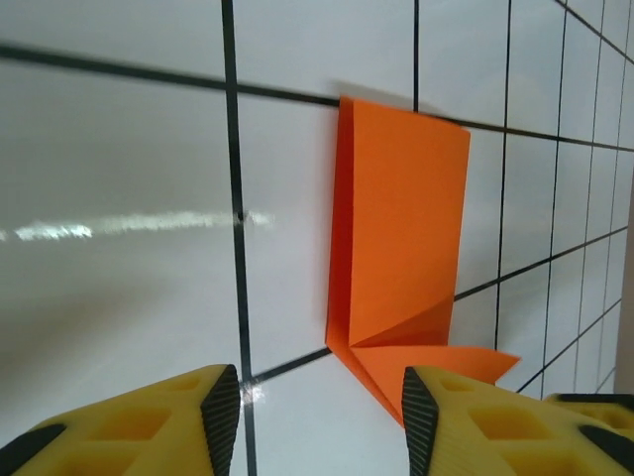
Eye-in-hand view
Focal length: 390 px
### How distant is the orange paper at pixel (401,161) from the gripper fingertips?
1. 243mm
2. 116mm
2. 116mm

